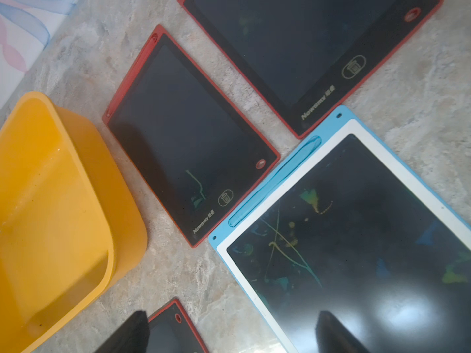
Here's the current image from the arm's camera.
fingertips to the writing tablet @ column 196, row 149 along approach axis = 19.5 cm.
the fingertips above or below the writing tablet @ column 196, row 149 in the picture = Below.
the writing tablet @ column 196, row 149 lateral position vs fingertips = 4.8 cm left.
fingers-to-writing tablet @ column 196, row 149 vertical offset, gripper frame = 1.7 cm up.
